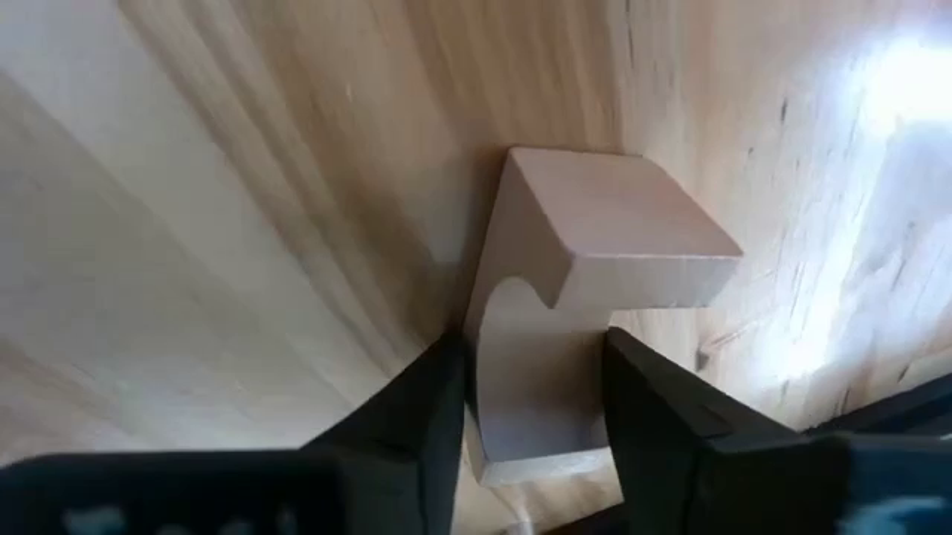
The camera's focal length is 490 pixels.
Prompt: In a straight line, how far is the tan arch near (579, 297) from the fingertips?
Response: roughly 4.4 centimetres

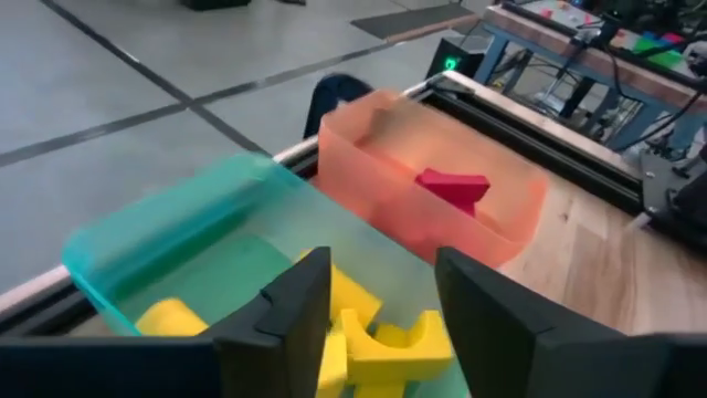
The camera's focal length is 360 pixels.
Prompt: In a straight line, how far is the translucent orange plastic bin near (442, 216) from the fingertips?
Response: roughly 16.3 centimetres

